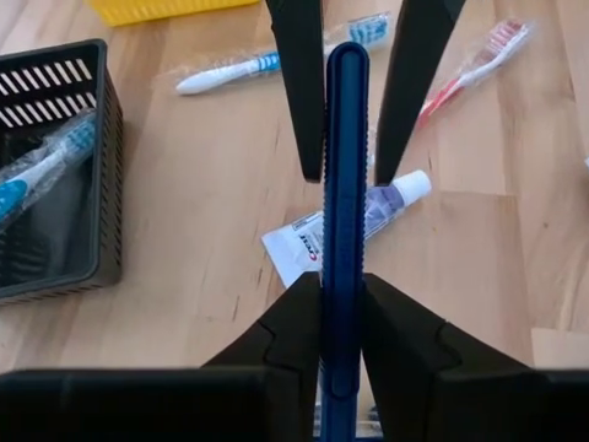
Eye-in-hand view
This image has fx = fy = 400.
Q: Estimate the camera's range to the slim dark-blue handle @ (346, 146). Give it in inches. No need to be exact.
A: 4
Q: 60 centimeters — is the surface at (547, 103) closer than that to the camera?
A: Yes.
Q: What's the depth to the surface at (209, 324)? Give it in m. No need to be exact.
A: 0.22
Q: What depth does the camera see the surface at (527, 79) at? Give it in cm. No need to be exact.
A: 27
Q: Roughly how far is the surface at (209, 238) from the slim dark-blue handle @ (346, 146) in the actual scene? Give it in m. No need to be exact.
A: 0.17
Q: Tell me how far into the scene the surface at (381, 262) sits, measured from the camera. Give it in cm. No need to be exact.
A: 23
